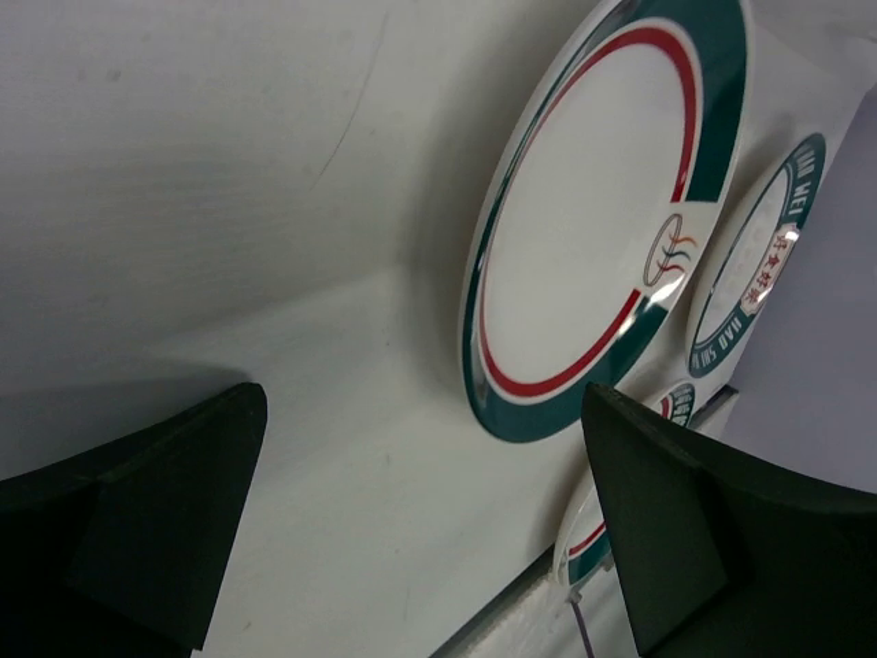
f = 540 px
Q: how far sideways is the plate at (750, 252) from the tool tip
I need it in centimetres. Tell me briefly.
A: Around 27 centimetres right.
Q: What advance is still needed to bring the fingertips level with the plate at (750, 252)? I need it in centimetres. Tell me briefly.
A: Approximately 26 centimetres.
